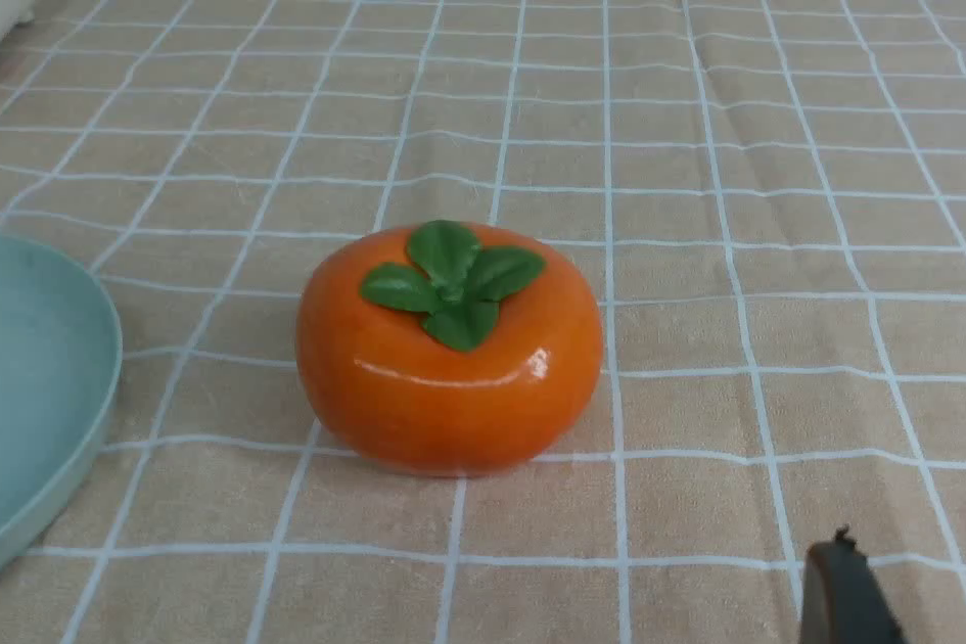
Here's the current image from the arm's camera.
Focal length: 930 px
the persimmon @ (451, 359) - width = 8.6 centimeters
